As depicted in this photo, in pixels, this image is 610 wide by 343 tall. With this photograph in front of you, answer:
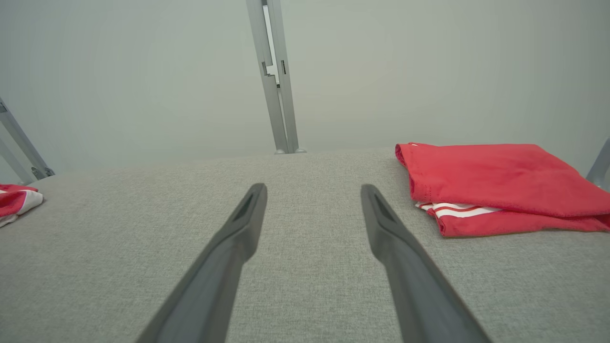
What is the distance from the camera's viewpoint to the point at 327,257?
0.227 metres

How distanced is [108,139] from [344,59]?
0.832 metres

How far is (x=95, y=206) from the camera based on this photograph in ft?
1.153

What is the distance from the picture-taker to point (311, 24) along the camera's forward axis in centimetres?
57.7

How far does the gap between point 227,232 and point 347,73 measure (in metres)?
0.630

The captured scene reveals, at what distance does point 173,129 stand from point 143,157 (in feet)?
0.593

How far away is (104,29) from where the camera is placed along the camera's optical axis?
2.047 ft

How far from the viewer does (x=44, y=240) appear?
0.294m

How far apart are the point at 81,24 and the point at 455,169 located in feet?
3.158

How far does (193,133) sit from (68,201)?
0.424m

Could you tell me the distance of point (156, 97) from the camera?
71.1cm

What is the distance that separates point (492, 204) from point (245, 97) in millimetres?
630

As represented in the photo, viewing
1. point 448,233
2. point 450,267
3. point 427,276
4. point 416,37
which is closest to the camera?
point 427,276

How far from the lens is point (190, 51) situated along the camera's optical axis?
636 millimetres

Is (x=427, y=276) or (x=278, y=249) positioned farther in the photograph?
(x=278, y=249)

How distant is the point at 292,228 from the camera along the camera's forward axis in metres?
0.263

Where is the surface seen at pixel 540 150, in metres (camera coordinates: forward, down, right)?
(0.324, -0.029, 0.335)

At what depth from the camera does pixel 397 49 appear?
1.925ft

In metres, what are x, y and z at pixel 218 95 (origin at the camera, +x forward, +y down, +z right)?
(0.691, -0.221, -0.252)

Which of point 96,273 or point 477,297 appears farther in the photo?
point 96,273

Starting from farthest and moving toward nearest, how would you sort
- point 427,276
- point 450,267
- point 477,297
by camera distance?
point 450,267, point 477,297, point 427,276

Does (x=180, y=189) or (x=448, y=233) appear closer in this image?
(x=448, y=233)

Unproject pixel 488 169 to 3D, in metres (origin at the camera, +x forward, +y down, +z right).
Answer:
(0.286, -0.002, 0.226)
